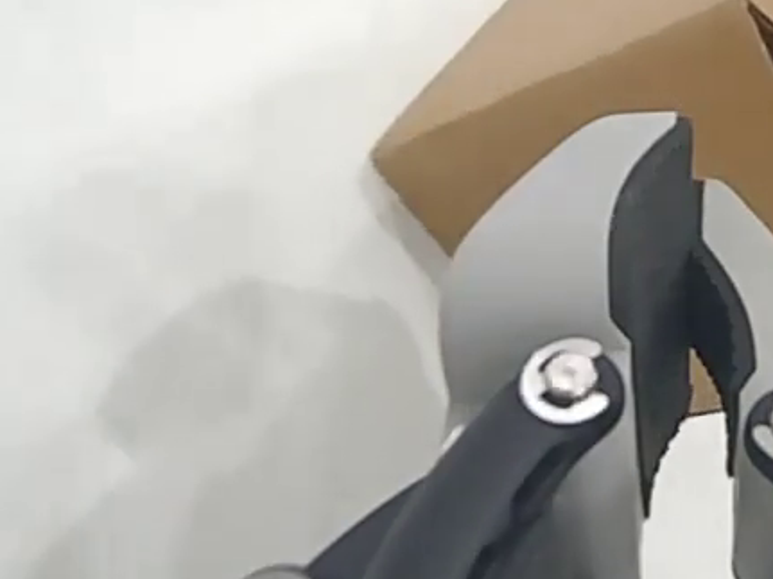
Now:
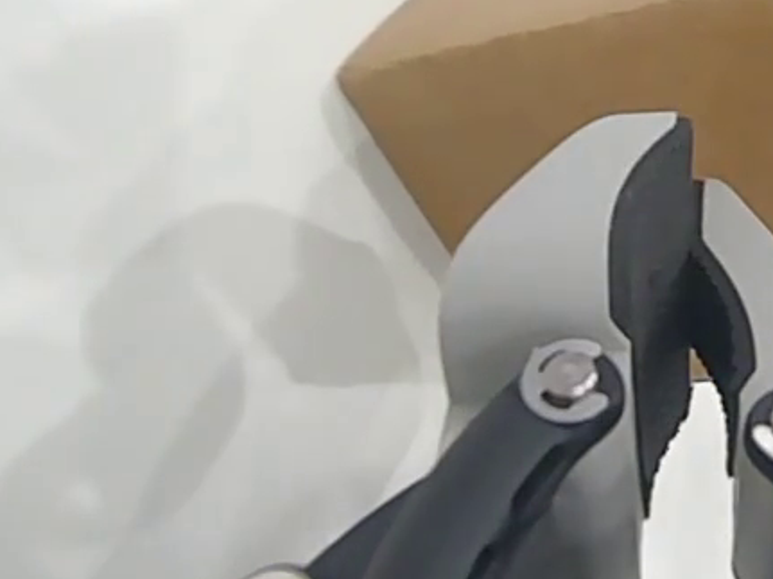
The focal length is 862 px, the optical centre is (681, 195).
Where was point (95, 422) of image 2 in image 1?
[163, 490]
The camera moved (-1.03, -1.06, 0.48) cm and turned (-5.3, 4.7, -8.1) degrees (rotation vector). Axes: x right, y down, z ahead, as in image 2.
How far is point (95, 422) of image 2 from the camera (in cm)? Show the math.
Same point in image 1: (163, 490)
Lens distortion: too large to triangulate
Estimated depth: about 11.3 cm
